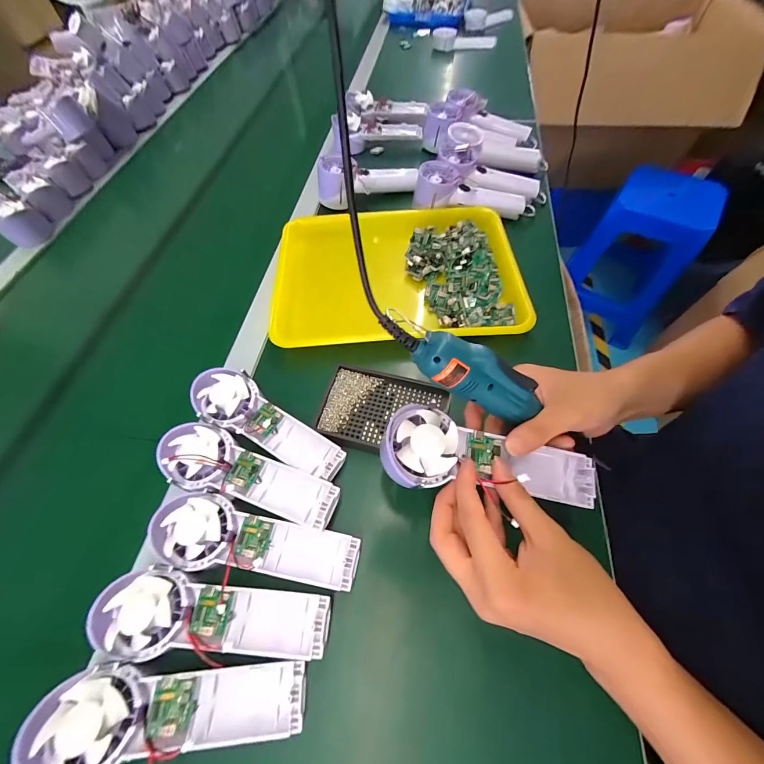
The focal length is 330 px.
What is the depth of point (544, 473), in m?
0.249
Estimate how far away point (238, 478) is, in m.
0.294
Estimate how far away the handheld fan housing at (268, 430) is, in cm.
34.1
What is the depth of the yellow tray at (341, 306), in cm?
46.4
